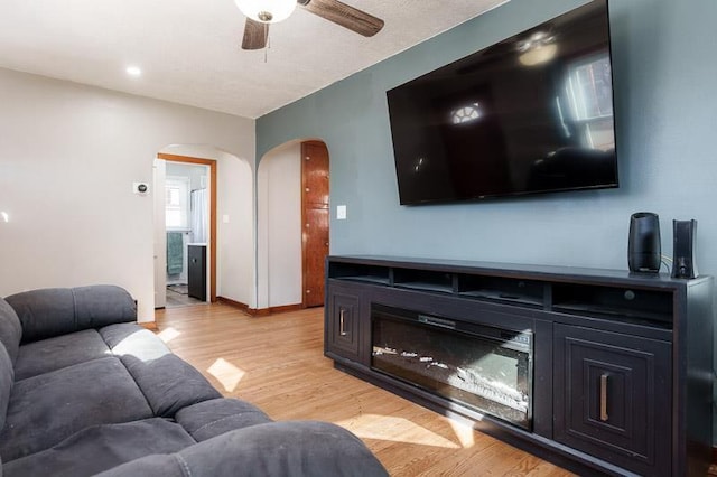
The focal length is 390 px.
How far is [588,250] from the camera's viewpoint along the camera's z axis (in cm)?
210

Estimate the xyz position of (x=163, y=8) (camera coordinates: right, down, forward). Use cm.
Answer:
(-124, -145, 248)

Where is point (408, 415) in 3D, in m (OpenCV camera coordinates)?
(0.29, 1.03, 2.28)

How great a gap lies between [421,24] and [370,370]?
2.42m

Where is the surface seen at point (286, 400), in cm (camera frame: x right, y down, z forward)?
(-46, 103, 249)

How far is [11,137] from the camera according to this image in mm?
3531

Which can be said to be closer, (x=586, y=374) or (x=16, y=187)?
(x=586, y=374)

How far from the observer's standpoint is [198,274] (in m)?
6.29

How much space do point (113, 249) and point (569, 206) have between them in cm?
418

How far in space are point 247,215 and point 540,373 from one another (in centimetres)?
422

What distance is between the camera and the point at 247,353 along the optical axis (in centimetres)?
345

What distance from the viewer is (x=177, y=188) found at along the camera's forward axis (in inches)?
322

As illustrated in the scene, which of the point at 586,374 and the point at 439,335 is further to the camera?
the point at 439,335

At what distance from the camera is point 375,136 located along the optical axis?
3334 mm

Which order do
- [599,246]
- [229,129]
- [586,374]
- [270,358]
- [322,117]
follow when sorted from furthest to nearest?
[229,129]
[322,117]
[270,358]
[599,246]
[586,374]

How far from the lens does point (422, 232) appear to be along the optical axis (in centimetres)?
298

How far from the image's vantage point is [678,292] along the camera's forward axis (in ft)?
4.60

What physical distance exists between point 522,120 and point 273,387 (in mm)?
2305

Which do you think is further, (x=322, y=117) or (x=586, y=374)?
(x=322, y=117)

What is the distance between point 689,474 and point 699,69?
169cm

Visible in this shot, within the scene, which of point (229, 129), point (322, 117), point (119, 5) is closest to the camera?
point (119, 5)

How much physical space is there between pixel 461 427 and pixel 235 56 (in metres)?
3.13

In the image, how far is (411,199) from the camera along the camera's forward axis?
293 cm
